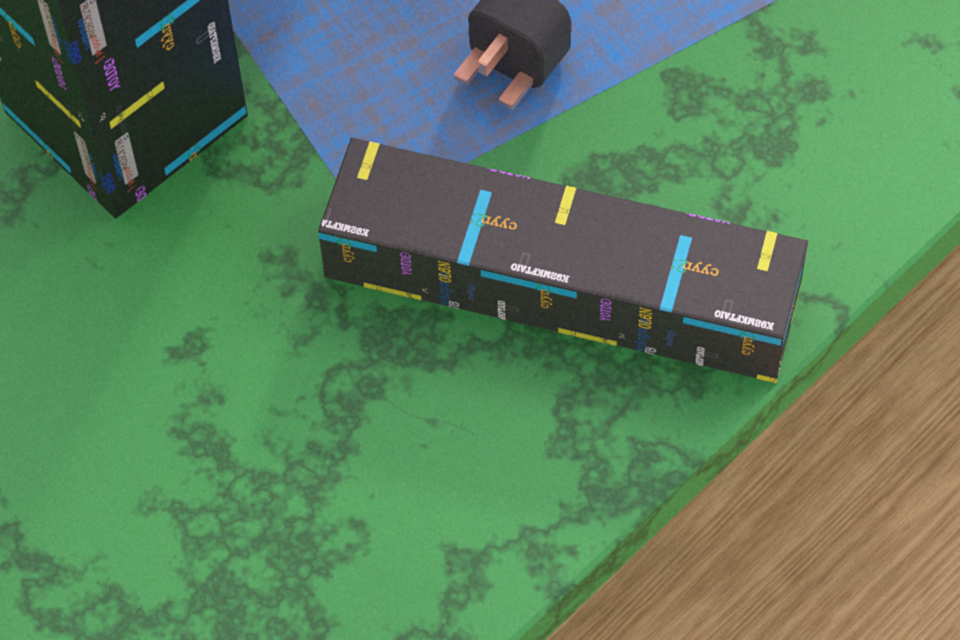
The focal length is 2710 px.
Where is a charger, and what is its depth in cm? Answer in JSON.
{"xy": [516, 43], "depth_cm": 108.9}
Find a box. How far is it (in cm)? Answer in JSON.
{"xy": [562, 259], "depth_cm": 102.9}
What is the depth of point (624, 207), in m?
1.040
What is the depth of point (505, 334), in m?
1.058
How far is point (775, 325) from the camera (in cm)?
101.4
